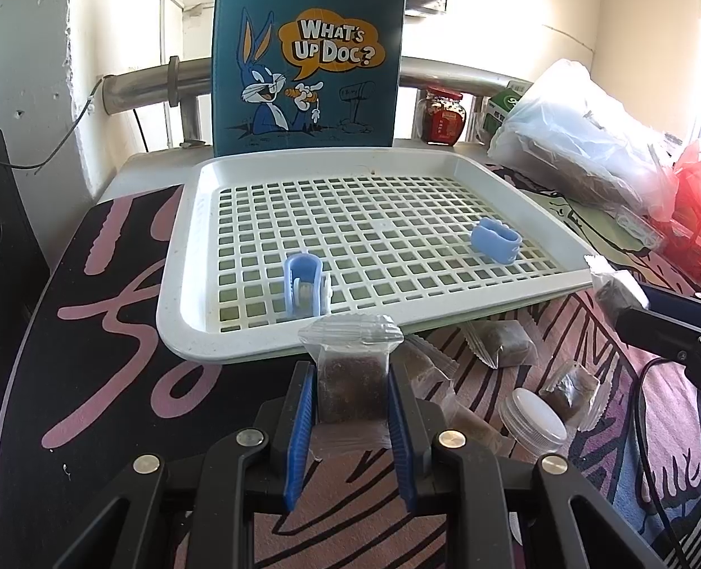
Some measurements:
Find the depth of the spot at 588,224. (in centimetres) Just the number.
36.3
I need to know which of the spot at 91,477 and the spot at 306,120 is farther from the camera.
spot at 306,120
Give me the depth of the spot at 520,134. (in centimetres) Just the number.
44.5
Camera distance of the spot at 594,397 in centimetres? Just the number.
15.4
